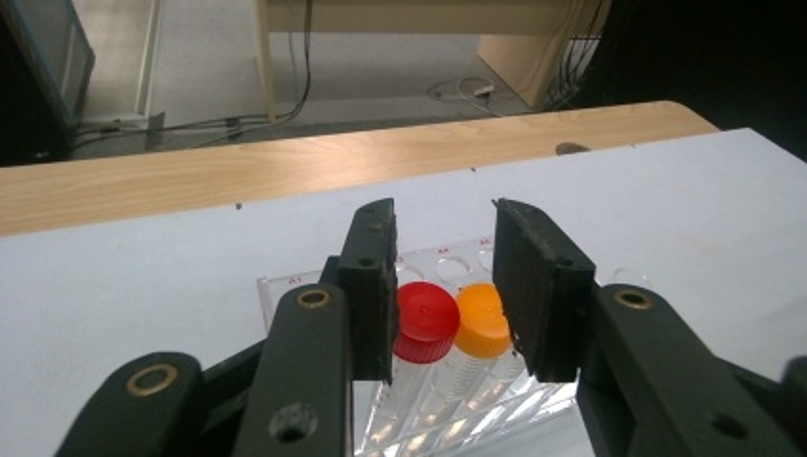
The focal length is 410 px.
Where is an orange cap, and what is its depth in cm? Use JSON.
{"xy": [482, 334], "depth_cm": 10.8}
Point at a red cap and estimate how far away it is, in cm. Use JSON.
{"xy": [427, 305], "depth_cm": 9.9}
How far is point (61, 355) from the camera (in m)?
0.214
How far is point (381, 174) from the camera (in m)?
0.383
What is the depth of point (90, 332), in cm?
22.5
